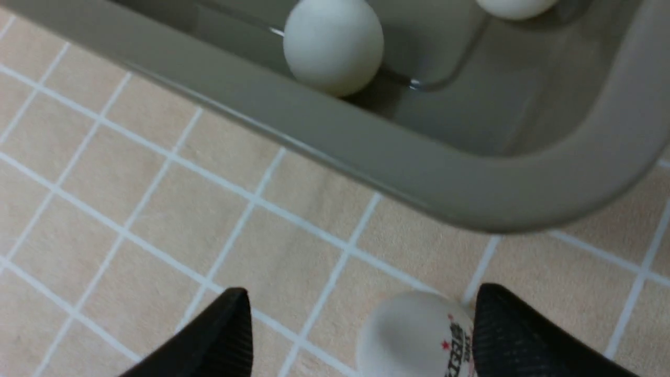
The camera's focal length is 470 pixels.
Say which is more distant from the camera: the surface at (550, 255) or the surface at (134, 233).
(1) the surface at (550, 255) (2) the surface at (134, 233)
(2) the surface at (134, 233)
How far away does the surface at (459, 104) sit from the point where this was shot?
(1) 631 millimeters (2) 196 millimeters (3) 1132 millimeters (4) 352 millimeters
(2) 196 millimeters
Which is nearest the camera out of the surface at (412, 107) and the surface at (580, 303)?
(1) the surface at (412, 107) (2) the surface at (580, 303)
(2) the surface at (580, 303)
